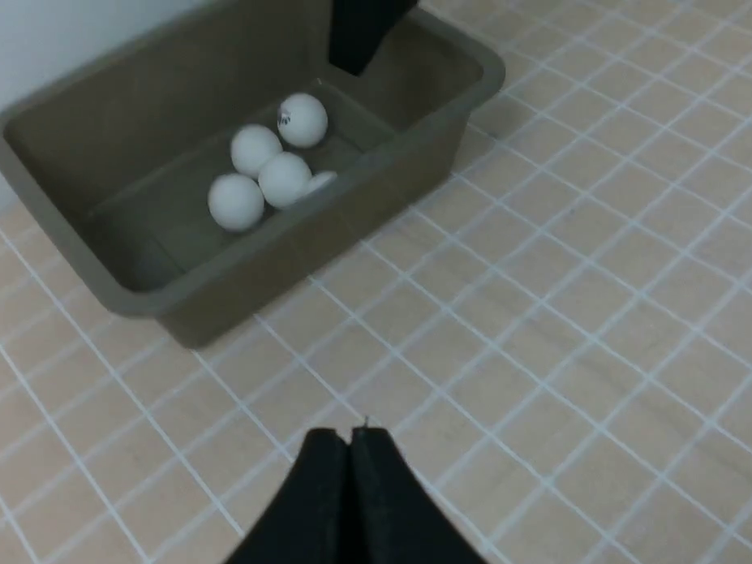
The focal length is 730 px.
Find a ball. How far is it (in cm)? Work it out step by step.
Pixel: (302, 112)
Edges: (302, 93), (302, 148)
Apparent size = 148 - 93 = 55 px
Physical size ~ 4.1 cm
Depth = focal length * physical size / apparent size = 730 * 4.1 / 55 = 54.4 cm
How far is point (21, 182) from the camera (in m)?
0.465
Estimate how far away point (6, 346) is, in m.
0.506
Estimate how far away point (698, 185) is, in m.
0.527
